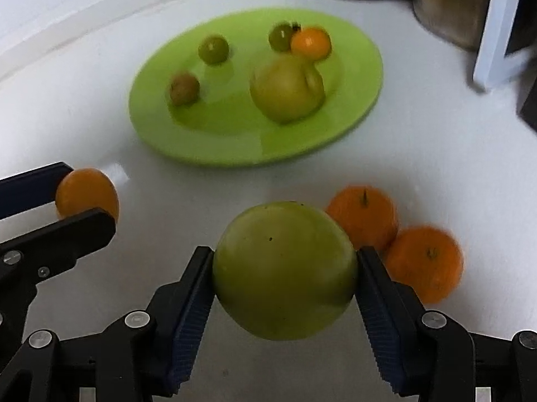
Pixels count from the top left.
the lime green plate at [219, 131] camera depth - 0.253 m.
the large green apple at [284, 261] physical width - 0.044 m.
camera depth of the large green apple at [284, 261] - 0.092 m.
